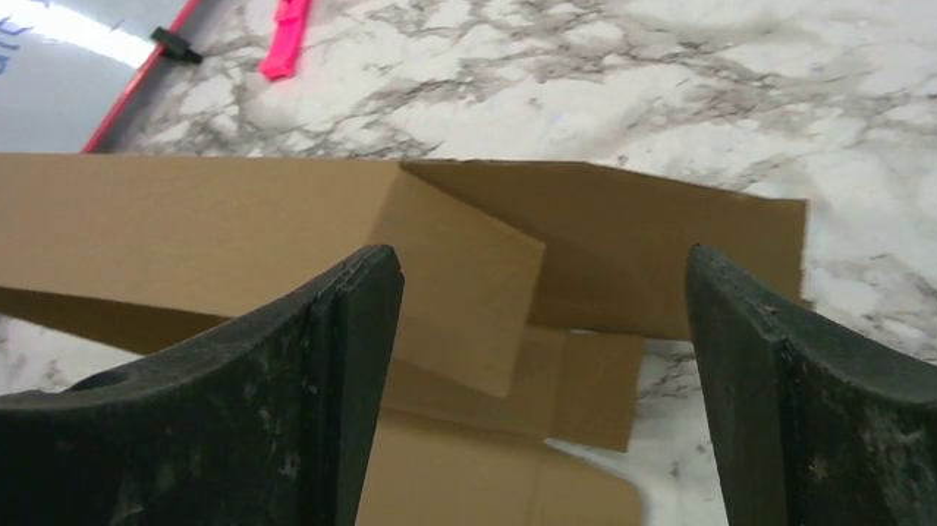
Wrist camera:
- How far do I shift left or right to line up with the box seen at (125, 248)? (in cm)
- Left 15.2 cm
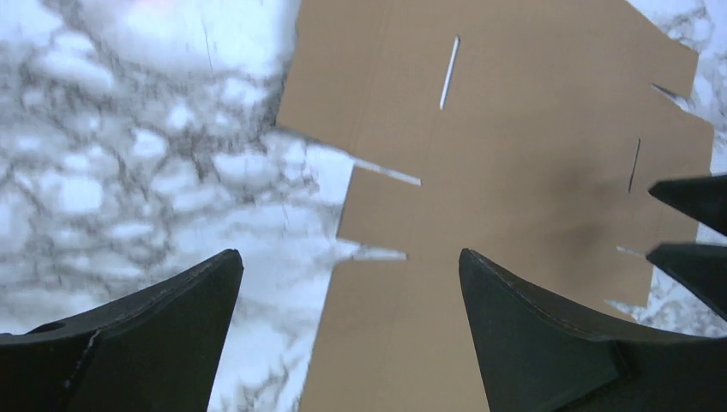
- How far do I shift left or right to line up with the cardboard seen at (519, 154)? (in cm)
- Right 14.5 cm
